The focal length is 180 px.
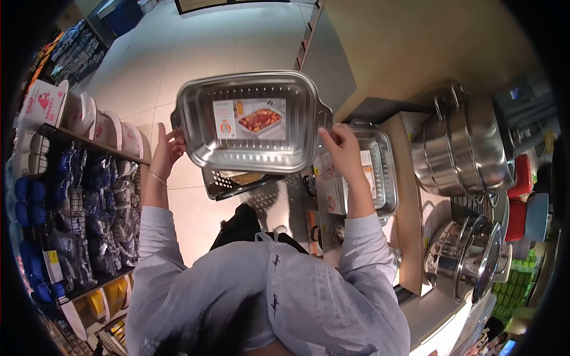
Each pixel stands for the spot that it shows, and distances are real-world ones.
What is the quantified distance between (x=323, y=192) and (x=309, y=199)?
440 mm

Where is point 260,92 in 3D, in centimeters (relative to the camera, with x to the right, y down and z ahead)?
(-5.7, -19.5, 37.0)

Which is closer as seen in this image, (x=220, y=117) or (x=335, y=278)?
(x=335, y=278)

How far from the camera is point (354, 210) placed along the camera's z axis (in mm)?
341

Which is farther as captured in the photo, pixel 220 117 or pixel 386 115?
pixel 386 115

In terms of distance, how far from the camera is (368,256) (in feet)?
1.060

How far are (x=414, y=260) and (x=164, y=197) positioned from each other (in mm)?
823

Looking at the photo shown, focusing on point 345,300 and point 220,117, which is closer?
point 345,300

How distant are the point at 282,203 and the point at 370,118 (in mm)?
964

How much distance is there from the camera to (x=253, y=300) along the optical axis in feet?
0.648

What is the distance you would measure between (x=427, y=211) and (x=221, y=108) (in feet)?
2.321

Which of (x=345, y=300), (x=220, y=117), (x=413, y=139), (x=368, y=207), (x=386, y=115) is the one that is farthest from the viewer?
(x=386, y=115)

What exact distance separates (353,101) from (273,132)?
0.897ft

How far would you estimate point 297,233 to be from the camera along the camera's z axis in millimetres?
1376

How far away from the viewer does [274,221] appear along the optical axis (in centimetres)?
136.9

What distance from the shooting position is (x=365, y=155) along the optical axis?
0.639m

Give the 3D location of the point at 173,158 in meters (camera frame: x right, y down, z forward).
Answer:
(-0.272, -0.053, 0.381)

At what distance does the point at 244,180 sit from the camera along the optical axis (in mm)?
1191

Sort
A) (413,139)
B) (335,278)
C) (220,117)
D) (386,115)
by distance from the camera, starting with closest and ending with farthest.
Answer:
(335,278) < (220,117) < (413,139) < (386,115)

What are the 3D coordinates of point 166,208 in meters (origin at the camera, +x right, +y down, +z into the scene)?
(-0.268, 0.060, 0.344)

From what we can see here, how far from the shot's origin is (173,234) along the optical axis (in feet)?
1.155

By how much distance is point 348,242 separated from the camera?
35.9cm

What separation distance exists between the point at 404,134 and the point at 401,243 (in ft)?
1.415
